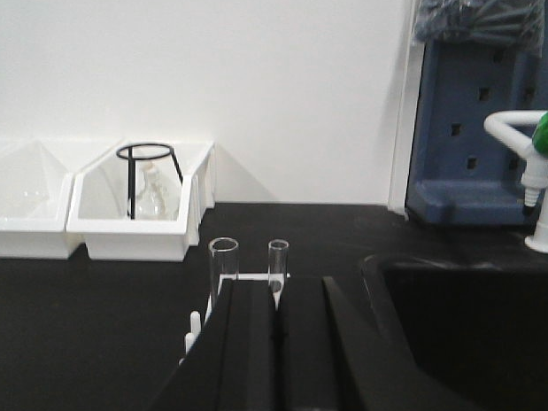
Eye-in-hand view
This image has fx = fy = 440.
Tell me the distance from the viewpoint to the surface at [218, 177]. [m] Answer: About 0.781 m
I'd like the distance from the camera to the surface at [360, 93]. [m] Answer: About 0.715 m
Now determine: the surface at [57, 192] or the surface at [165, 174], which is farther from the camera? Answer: The surface at [57, 192]
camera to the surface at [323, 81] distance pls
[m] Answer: About 0.711 m
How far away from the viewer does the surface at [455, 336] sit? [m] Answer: About 0.617 m
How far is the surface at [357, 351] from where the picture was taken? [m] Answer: About 0.082 m
